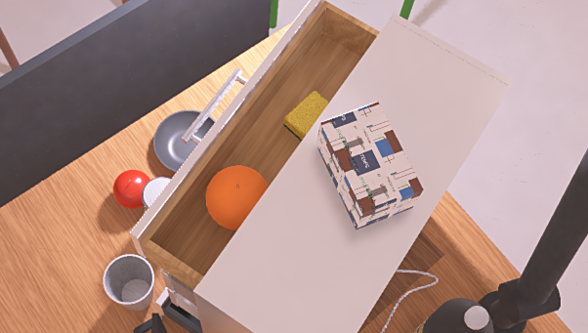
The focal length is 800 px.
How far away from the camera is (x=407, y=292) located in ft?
4.71

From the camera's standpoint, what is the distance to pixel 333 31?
1.13 metres

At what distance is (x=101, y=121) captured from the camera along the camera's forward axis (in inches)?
65.04

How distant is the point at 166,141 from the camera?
4.957ft

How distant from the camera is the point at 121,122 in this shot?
1716mm

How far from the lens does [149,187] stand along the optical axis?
1354mm

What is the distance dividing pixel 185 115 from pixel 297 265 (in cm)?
67.0

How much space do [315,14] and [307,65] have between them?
80 millimetres

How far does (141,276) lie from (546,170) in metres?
1.39

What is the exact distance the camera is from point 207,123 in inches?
59.88

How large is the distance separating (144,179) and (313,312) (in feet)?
2.02

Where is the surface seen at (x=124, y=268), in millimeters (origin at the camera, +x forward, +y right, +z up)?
(1356, -288, -173)

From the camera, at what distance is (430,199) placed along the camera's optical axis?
3.149 ft

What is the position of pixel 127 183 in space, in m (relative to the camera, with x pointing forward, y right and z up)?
(1.413, -0.295, -0.029)

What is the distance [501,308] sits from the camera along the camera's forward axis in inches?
52.39

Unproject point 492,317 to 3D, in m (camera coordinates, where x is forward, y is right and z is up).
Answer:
(1.382, 0.336, -0.256)
